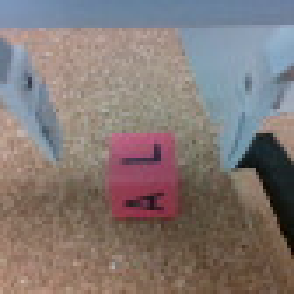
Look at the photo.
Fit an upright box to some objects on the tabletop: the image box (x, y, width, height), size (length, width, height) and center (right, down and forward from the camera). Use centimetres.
1. red letter cube: [108, 133, 70, 84], [3.5, 3.3, 3.8], [-0.1, 1.8, 20.4] cm

